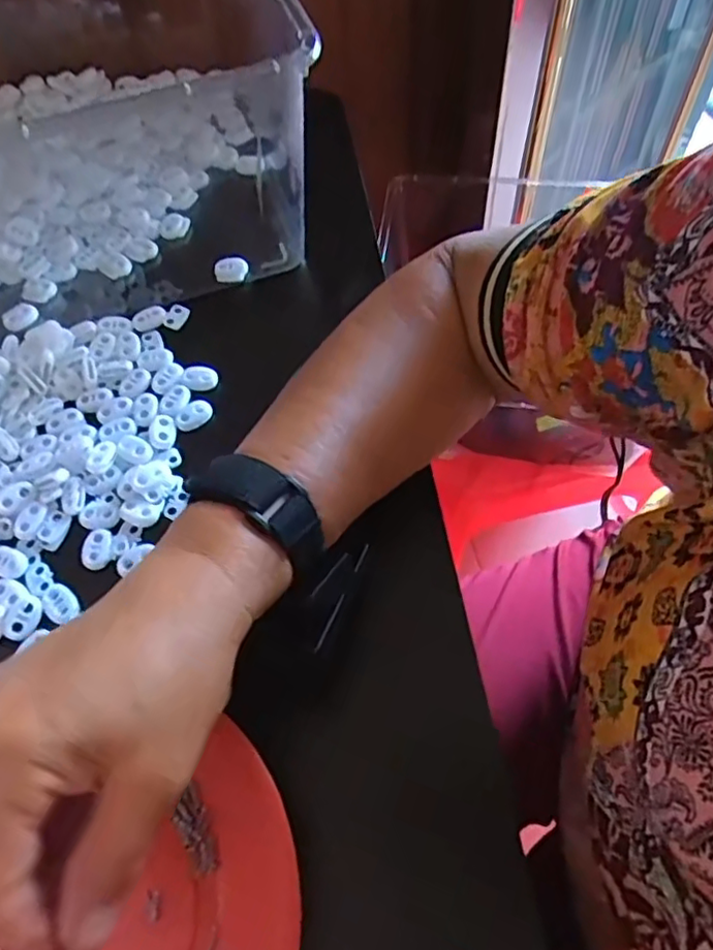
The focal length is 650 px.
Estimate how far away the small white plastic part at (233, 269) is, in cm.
44.5
